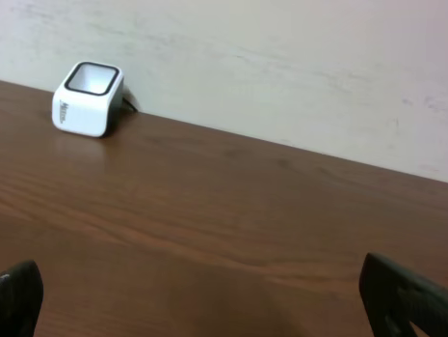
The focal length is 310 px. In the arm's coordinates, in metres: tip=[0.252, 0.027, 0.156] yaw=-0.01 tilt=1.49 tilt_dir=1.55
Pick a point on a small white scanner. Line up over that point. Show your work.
Small white scanner: pixel (88, 97)
Spot straight below the gripper: below the image
Offset right in the image: about -0.160 m
Offset up in the image: about 0.408 m
Image right, in the arm's axes = (cos(yaw), sin(yaw)) = (cos(-0.01), sin(-0.01)) = (1.000, -0.010)
Image up, in the arm's axes = (-sin(yaw), cos(yaw)) = (0.010, 1.000)
Move = offset right * image right + offset up * image up = -0.160 * (1.000, -0.010) + 0.408 * (0.010, 1.000) = (-0.156, 0.410) m
New position = tip + move = (0.252, 0.027) + (-0.156, 0.410) = (0.096, 0.437) m
Distance to move = sqrt((-0.156)^2 + 0.410^2) = 0.439 m
Lined up to begin with (within 0.02 m)? 0.439 >= 0.02, so no
